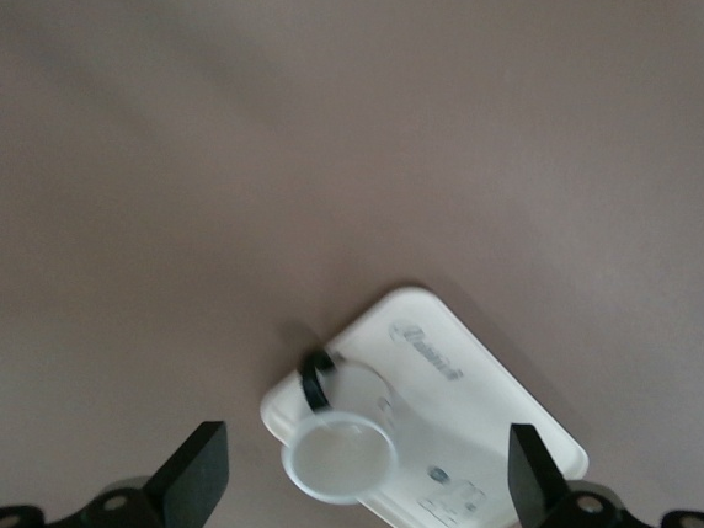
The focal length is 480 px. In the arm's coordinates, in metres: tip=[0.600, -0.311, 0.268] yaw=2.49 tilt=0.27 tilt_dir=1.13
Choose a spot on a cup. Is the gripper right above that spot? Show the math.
Cup: at (339, 458)
Where the gripper would land: (367, 234)
Error right in the picture ≈ -0.036 m
Error up in the picture ≈ -0.205 m
Picture right, in the arm's axes = (cos(yaw), sin(yaw)) = (cos(2.49), sin(2.49)) = (-0.795, 0.606)
Picture up, in the arm's axes = (-sin(yaw), cos(yaw)) = (-0.606, -0.795)
Move = error right × picture right + error up × picture up = -0.036 × (-0.795, 0.606) + (-0.205) × (-0.606, -0.795) = (0.153, 0.141) m
Goal = tip + move = (0.600, -0.311) + (0.153, 0.141) = (0.753, -0.170) m
Length of the move = √(0.153² + 0.141²) = 0.208 m
Lined up (within 0.02 m)? 0.208 ≥ 0.02, so no
